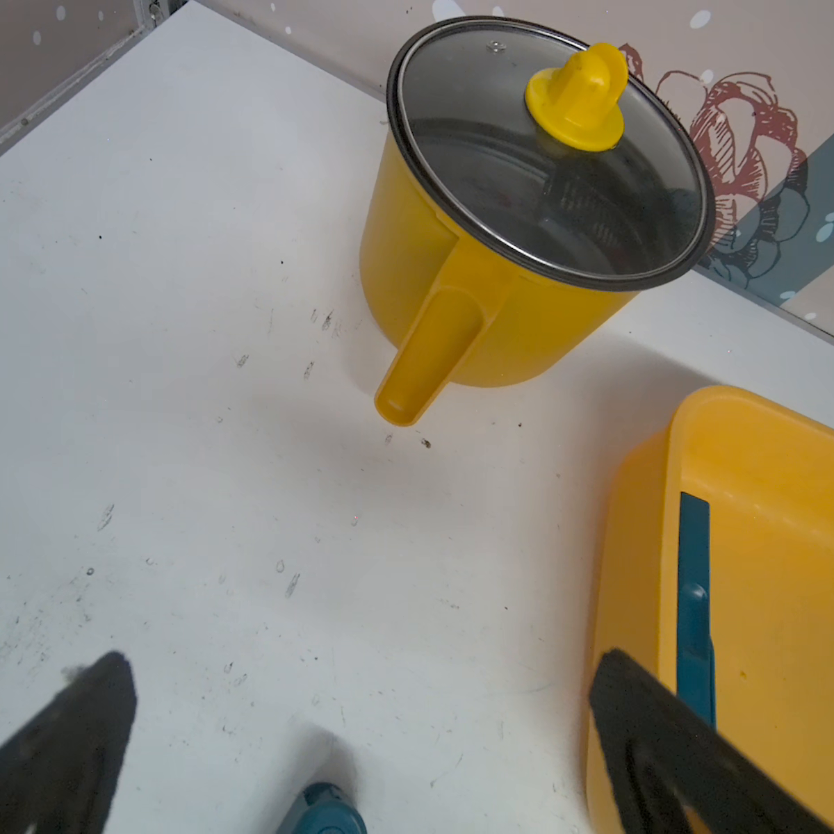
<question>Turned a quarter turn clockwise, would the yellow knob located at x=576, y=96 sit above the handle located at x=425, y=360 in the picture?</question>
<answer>no</answer>
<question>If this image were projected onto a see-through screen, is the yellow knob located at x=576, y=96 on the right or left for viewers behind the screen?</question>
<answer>left</answer>
